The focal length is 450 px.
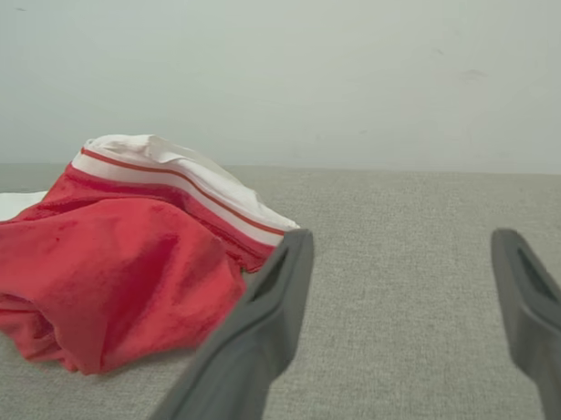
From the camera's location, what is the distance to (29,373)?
285mm

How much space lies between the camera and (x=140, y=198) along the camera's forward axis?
0.996 feet

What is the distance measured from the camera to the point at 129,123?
0.78m

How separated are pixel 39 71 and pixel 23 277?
2.016ft

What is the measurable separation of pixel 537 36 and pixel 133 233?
1.874ft

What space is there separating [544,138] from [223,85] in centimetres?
49.3

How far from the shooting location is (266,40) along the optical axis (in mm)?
661

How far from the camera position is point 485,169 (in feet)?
2.17

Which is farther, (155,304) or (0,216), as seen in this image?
(0,216)

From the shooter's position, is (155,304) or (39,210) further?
(39,210)

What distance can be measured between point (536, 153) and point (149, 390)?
61.8cm

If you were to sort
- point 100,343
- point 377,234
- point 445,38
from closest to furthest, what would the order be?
point 100,343 → point 377,234 → point 445,38

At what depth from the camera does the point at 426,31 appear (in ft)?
1.95

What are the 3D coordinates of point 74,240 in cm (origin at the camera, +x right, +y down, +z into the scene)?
(-10.6, 1.6, 26.9)

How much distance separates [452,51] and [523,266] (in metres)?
0.59

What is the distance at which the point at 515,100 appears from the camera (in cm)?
60.1

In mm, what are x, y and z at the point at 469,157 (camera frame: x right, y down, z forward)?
(292, -85, 659)

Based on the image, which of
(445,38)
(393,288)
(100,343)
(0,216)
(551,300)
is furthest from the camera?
(445,38)

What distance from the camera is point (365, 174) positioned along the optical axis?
19.24 inches

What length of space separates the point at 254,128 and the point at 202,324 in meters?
0.50

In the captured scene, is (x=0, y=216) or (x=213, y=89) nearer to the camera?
(x=0, y=216)

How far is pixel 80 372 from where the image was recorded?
0.28 metres

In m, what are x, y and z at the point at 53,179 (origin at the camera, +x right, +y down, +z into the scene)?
(-0.236, -0.033, 0.551)
